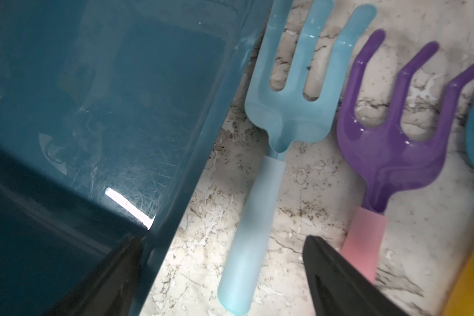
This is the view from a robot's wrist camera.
In the eye-in-hand camera, how far vertically is the purple rake @ column 393, row 144 from the gripper's approach line, in cm?
2.2 cm up.
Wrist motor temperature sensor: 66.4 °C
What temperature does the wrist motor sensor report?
66.4 °C
Quick one: depth of the purple rake @ column 393, row 144, in cm?
13.7 cm.
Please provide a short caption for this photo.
Colourful toy garden forks beside a bin
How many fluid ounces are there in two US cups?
There are 16 US fluid ounces in two US cups.
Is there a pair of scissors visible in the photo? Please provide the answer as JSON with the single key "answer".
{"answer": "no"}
The pale blue fork @ column 286, row 104 — how much sideways and how much up or down to line up, in cm?
5.0 cm to the right, 4.2 cm up.
Sideways distance, fingertips to the purple rake @ column 393, row 144, in cm?
12.0 cm to the right.
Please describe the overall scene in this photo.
Two plastic fork-shaped tools, one light blue and one purple with a pink handle, lie on a pale, marbled surface. A glossy dark blue container occupies the left side, and parts of a yellow object and a teal object appear at the right edge. Two dark gripper fingers are visible at the bottom.
